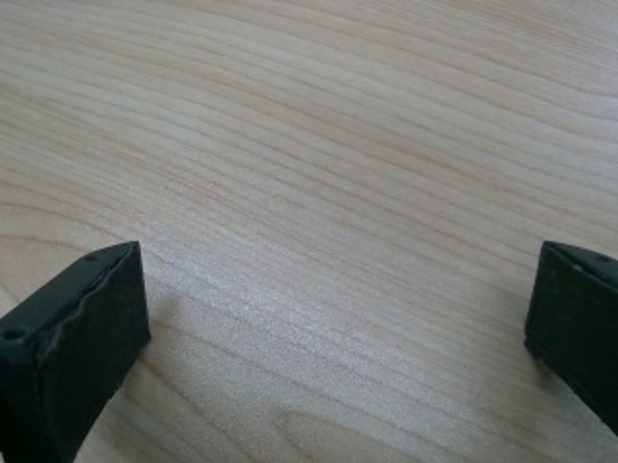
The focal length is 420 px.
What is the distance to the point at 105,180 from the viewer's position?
0.115 m

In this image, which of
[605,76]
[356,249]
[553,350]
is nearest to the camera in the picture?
[553,350]

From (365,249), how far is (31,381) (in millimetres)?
75

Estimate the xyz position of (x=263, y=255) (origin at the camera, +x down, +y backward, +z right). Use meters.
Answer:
(0.006, -0.105, -0.011)

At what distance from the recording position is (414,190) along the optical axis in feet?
0.376

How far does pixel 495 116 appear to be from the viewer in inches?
5.01

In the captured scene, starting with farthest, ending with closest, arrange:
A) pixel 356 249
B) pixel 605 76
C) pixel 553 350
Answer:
pixel 605 76 → pixel 356 249 → pixel 553 350

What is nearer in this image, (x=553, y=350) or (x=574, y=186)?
(x=553, y=350)

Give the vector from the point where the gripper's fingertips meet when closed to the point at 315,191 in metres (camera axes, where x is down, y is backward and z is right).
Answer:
(-0.017, -0.002, -0.004)

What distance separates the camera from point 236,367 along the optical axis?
0.093 metres

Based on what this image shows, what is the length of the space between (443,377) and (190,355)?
5.6cm

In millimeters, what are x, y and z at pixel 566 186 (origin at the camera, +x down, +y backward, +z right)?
(-12, -116, 70)

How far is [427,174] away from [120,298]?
8.4cm

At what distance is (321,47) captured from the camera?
141 mm

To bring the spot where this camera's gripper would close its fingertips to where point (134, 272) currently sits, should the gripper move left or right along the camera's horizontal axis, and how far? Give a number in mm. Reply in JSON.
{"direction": "left", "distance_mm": 39}

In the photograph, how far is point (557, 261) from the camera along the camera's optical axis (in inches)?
3.03

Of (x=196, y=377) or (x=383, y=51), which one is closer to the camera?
(x=196, y=377)

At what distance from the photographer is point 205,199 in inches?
4.43

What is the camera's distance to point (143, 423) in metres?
0.087

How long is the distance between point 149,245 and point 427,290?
70mm

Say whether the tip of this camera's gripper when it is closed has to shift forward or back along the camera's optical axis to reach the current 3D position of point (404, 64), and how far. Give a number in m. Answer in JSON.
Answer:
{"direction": "forward", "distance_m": 0.024}

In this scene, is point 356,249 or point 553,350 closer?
point 553,350

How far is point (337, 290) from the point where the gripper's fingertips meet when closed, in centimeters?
1.4

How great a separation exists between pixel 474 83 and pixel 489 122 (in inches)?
0.63

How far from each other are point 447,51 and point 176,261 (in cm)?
11.0

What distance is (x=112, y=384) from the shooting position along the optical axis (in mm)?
72

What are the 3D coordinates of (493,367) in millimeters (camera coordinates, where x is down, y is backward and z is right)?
(30, -93, 41)
